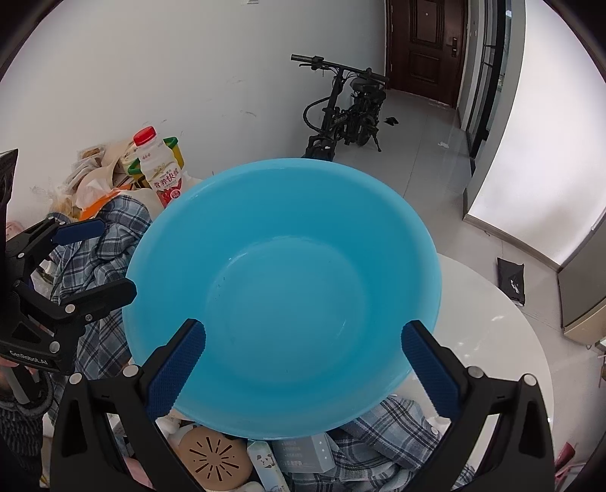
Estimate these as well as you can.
The estimated depth of the round white table near (x=488, y=325) from the camera is 9.6 inches.
The distance between the camera and point (x=373, y=435) comes out to 6.6 inches.
Between point (x=251, y=302) and point (x=239, y=401), the one more in the foreground is point (x=239, y=401).
The Euclidean distance from the round white table near (x=488, y=325) to point (x=469, y=358) measures 2.5 inches.
Subtracting the depth of point (x=185, y=408) from that of point (x=469, y=358) gives 4.2 inches.
